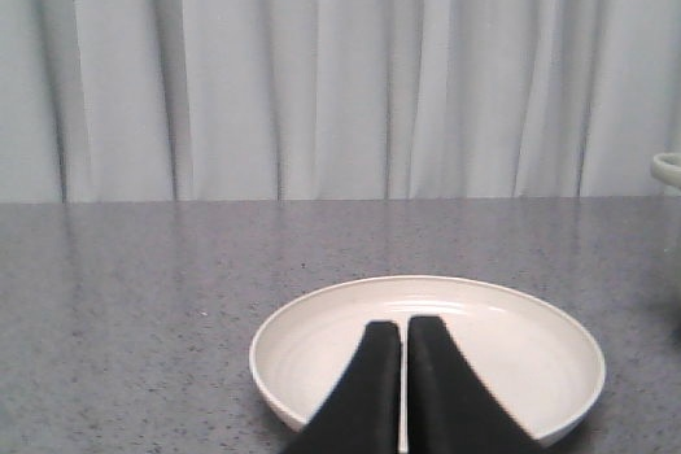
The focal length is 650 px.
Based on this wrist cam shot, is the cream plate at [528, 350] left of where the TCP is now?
No
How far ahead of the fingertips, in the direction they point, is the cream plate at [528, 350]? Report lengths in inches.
9.1
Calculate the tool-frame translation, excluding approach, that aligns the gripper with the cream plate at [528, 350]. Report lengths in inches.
right by 3.2, then down by 6.2
